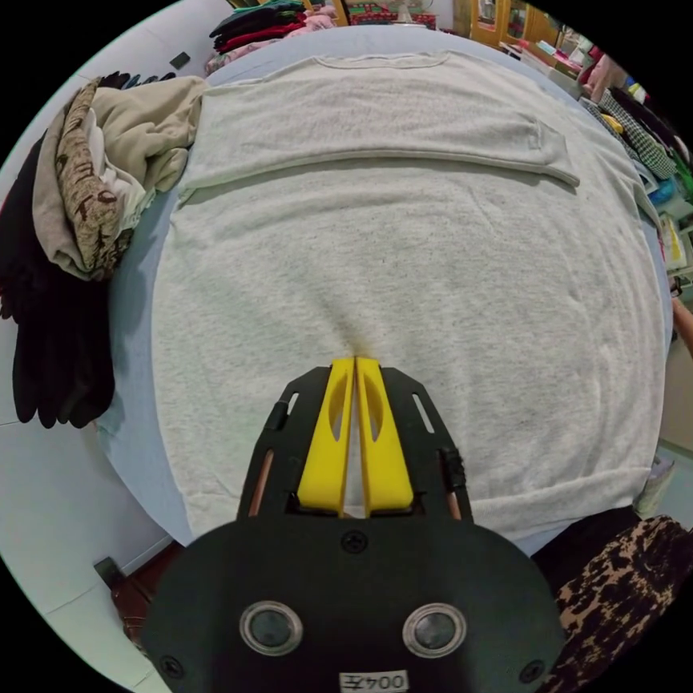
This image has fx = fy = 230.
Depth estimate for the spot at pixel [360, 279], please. about 17.1 cm
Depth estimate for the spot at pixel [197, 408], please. about 19.6 cm
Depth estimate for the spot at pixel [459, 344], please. about 15.4 cm
